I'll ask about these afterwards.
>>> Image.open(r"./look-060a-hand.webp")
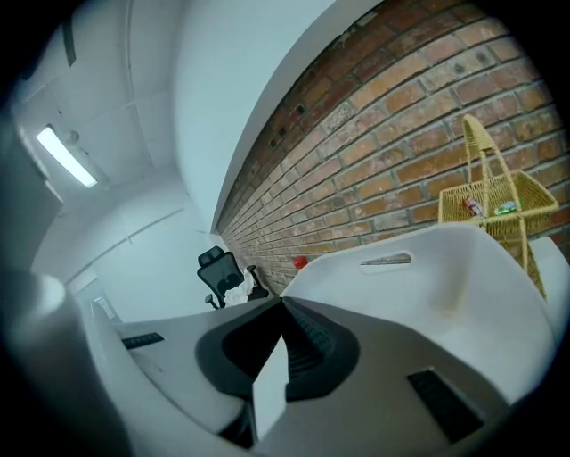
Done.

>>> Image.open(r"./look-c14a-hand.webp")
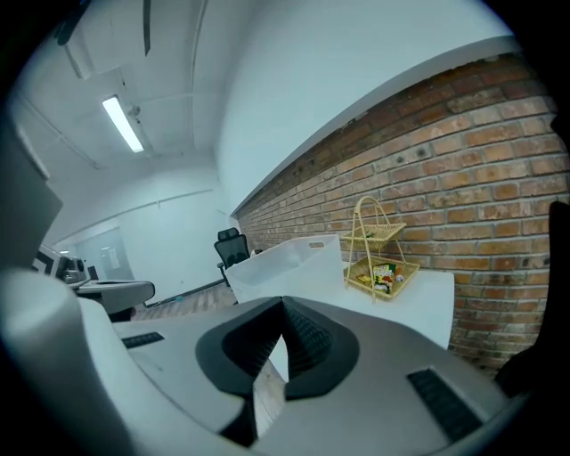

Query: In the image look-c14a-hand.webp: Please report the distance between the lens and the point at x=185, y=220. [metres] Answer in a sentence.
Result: From where the picture was taken, the point at x=185, y=220 is about 2.34 meters away.
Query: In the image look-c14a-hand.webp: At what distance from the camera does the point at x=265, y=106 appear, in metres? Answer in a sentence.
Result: The camera's distance to the point at x=265, y=106 comes out to 0.72 meters.
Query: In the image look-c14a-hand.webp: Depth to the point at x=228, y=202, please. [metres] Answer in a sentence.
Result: The range from the camera to the point at x=228, y=202 is 2.42 meters.
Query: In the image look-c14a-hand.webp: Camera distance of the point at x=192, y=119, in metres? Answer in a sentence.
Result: The point at x=192, y=119 sits 1.54 meters from the camera.
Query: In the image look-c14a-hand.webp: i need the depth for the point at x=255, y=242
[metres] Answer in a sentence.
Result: The camera depth at the point at x=255, y=242 is 2.13 meters.
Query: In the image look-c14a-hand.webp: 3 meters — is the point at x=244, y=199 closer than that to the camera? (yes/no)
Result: yes
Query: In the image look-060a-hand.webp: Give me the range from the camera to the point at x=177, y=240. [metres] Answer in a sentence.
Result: The point at x=177, y=240 appears at a camera distance of 1.96 meters.
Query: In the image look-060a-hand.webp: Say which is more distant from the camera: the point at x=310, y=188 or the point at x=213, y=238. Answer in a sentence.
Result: Comparing the point at x=213, y=238 and the point at x=310, y=188, the more distant object is the point at x=213, y=238.
